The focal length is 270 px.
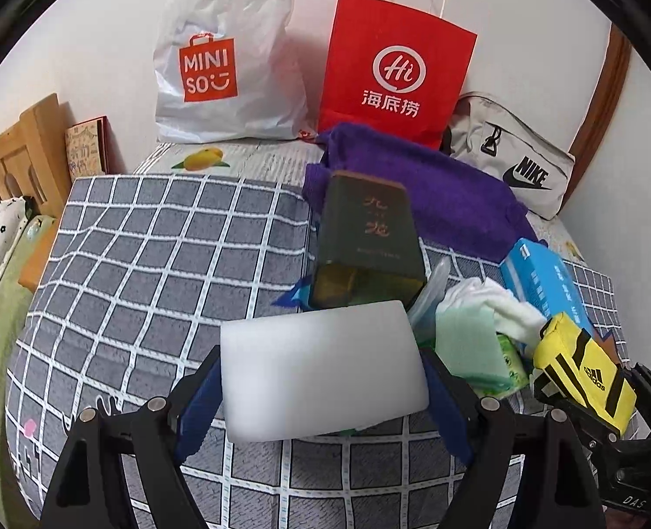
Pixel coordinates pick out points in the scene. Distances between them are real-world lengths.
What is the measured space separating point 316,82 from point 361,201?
0.380 m

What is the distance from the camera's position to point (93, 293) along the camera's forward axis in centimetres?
17.7

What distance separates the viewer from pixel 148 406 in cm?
6.2

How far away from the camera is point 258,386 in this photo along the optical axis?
8.8 cm

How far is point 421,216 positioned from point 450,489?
0.861 ft

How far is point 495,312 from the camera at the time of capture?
7.20 inches

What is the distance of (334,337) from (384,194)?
166 mm

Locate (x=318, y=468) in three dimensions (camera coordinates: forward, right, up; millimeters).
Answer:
(134, -4, -128)

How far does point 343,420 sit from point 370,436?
0.308 ft

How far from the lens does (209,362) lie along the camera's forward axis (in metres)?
0.091

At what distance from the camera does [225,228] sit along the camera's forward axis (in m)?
0.250

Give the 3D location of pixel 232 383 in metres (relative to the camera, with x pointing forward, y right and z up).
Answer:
(0.088, -0.034, -0.044)

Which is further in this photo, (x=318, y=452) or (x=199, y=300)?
(x=199, y=300)

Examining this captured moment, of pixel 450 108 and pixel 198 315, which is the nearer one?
pixel 198 315

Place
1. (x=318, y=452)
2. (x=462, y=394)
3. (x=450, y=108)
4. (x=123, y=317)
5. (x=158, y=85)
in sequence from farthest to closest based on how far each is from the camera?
1. (x=450, y=108)
2. (x=158, y=85)
3. (x=123, y=317)
4. (x=318, y=452)
5. (x=462, y=394)

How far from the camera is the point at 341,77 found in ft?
1.164

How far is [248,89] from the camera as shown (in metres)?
0.296

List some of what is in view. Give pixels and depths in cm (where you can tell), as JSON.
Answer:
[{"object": "grey checked bedcover", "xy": [153, 259], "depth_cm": 21.7}, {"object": "purple towel", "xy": [415, 193]}, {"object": "white foam block", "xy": [319, 359], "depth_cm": 9.7}, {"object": "red paper bag", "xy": [397, 71], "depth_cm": 33.3}, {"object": "Miniso bag", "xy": [223, 62], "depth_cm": 25.4}, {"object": "white cloth", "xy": [493, 302], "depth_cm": 18.4}]
